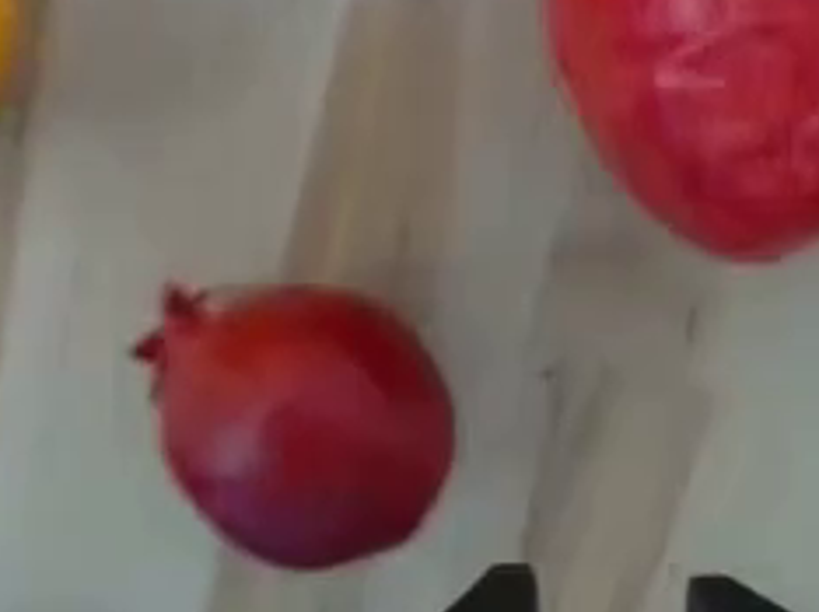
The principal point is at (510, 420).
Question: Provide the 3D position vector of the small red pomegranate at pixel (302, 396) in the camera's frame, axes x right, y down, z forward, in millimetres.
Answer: [-31, -3, 171]

